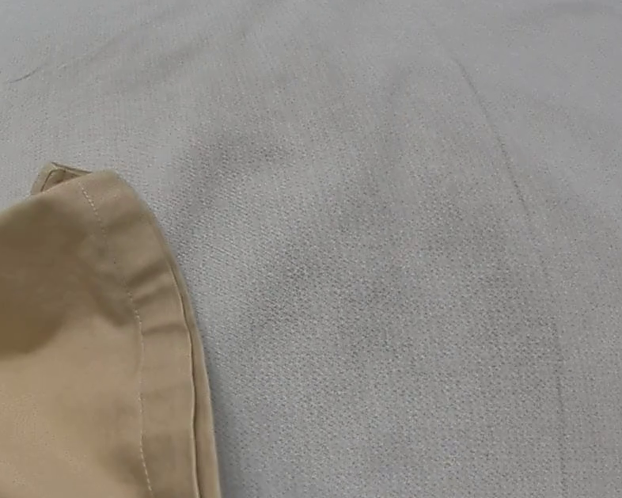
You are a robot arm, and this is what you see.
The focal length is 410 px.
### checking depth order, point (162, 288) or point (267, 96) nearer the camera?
point (162, 288)

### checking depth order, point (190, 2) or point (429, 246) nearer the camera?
point (429, 246)

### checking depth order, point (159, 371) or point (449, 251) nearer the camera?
point (159, 371)

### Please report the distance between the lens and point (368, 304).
approx. 15.5 cm

